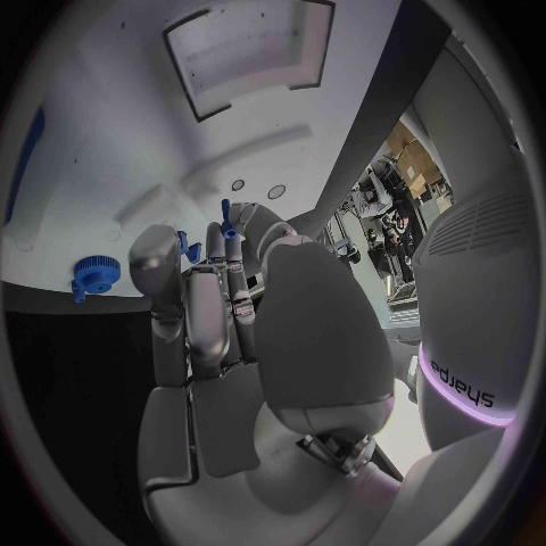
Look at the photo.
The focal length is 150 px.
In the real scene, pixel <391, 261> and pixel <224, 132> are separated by 371 centimetres, point to point.
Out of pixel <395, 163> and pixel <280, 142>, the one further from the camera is pixel <395, 163>.
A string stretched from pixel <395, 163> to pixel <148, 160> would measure 271 centimetres.
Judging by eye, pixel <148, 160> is 7 centimetres from the camera.
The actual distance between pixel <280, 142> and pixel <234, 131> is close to 4 centimetres.
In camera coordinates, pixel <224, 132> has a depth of 8 centimetres.
